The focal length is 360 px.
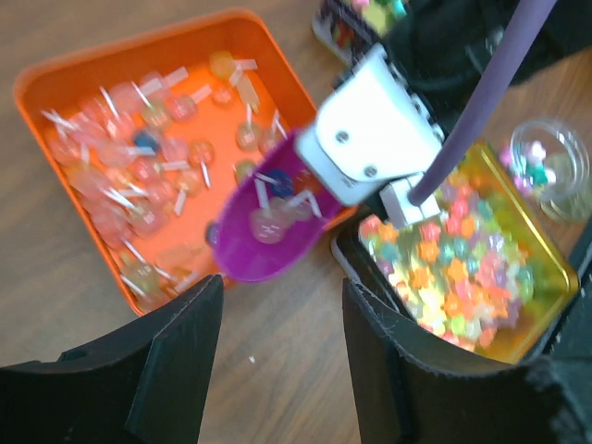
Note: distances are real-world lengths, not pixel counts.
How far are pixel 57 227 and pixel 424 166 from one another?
25.7 centimetres

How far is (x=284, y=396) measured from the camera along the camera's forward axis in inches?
11.10

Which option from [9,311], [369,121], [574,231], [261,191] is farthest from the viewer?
[574,231]

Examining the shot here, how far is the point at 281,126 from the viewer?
0.33 meters

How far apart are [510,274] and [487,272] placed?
26mm

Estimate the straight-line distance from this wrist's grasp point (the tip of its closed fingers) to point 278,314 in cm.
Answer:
15.5

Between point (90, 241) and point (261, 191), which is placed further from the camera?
point (90, 241)

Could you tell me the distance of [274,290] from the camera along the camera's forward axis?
29.8 cm

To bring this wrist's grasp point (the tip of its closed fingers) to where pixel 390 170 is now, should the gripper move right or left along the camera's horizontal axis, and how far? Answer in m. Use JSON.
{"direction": "right", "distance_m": 0.046}

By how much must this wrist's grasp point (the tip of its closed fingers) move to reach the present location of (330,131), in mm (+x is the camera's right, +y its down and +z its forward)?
(20, -63, 1)

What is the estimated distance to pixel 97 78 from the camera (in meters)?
0.27

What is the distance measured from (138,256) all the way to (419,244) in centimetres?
24.5

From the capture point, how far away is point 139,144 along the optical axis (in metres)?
0.29

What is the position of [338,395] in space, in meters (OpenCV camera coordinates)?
(0.030, 0.140, 0.295)

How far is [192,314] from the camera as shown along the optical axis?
0.10 m

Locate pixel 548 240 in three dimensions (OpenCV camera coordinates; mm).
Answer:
(230, 14, 334)

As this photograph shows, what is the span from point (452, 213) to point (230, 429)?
278mm

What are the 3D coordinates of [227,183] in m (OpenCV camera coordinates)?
(-0.063, -0.035, 0.305)

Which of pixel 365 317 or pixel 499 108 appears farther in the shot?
pixel 499 108

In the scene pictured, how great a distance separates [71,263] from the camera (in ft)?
0.85

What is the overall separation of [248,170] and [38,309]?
184mm

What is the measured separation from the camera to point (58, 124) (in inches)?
10.63

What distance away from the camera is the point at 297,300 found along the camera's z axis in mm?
302

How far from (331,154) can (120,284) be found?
155 mm

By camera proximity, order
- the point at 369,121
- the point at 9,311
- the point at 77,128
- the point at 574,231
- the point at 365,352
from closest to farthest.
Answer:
the point at 365,352, the point at 369,121, the point at 9,311, the point at 77,128, the point at 574,231

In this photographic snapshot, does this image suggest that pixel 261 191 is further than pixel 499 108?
No

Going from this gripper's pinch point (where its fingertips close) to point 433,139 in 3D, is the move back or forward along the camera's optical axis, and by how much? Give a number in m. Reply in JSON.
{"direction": "forward", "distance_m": 0.024}
